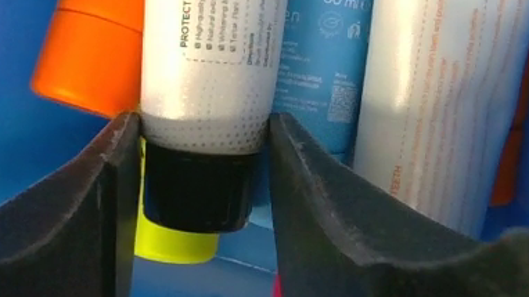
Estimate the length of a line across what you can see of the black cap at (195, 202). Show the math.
Physical size ≈ 1.8 cm
Opposite edges: (192, 230), (201, 154)
Size in the image = √((201 − 192)² + (230 − 154)²) = 77 px
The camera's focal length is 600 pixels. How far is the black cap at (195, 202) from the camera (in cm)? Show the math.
Distance from the camera = focal length × physical size / size in the image = 600 × 1.8 / 77 = 14.0 cm
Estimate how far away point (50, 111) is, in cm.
17.0
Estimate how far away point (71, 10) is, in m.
0.153
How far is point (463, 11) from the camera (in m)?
0.136
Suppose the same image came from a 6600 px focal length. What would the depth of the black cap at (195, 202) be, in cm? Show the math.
Distance from the camera = focal length × physical size / size in the image = 6600 × 1.8 / 77 = 154.3 cm
